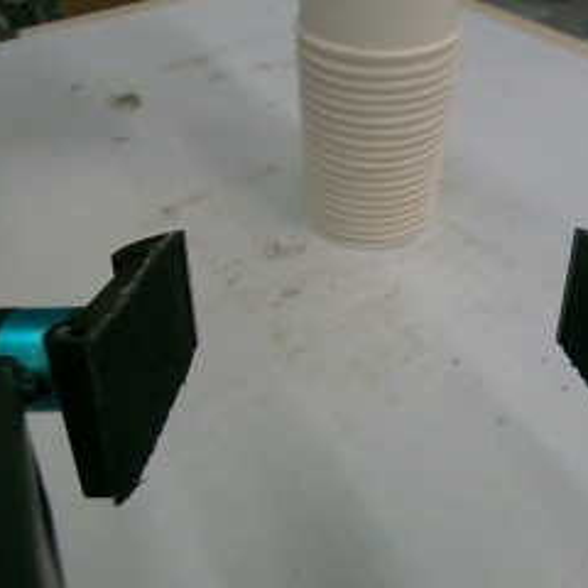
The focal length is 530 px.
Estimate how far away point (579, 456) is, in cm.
19.7
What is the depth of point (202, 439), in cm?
20.4
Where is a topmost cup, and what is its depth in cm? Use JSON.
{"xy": [368, 25], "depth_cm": 20.2}
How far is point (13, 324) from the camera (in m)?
0.081
